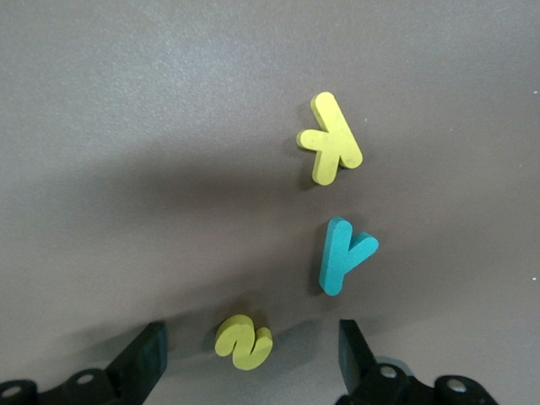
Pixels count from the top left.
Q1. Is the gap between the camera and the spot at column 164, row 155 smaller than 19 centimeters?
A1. yes

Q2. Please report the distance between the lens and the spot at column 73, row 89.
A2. approx. 11.9 centimeters

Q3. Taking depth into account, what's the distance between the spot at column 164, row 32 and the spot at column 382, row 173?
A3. approx. 10.6 centimeters

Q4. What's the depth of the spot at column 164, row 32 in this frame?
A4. approx. 12.0 centimeters

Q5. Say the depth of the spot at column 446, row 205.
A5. approx. 15.5 centimeters

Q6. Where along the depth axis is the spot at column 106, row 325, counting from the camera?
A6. approx. 13.8 centimeters

